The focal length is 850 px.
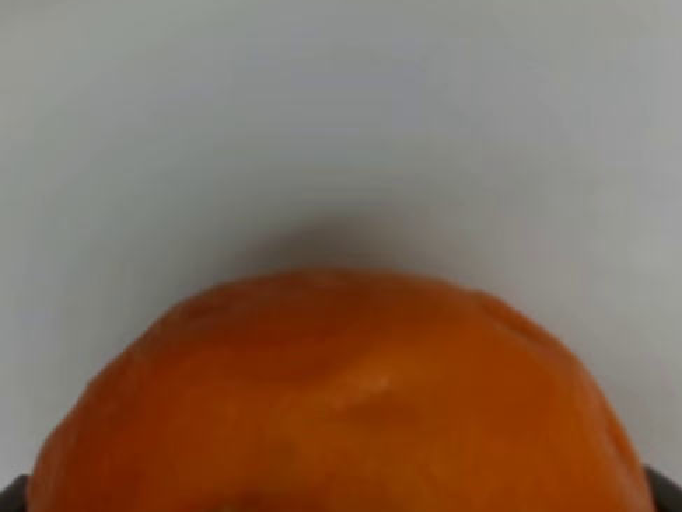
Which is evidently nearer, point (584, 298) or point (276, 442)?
point (276, 442)

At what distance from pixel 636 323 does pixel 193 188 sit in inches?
2.91

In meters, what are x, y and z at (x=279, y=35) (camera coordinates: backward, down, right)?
(-0.135, -0.034, -0.010)

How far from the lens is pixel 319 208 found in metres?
0.14

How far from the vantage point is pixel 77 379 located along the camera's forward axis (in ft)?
0.46

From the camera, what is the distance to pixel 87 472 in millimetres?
82

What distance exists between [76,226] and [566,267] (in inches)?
3.12

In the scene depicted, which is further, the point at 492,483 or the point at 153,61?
the point at 153,61

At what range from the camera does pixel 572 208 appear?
0.446ft

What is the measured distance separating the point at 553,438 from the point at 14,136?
98 millimetres

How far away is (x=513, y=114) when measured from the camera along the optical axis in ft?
0.44

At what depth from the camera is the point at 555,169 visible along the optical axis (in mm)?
135

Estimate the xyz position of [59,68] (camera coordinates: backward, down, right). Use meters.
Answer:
(-0.136, -0.030, -0.045)

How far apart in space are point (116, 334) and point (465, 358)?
0.244 feet

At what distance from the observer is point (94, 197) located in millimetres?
138

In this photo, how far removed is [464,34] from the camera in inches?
5.27

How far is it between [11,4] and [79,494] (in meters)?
0.09

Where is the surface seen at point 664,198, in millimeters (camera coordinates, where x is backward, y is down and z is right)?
(-135, -9, 50)

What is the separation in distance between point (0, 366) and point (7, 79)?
0.05 metres

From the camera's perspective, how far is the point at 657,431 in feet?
0.46

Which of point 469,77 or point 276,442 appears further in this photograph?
point 469,77
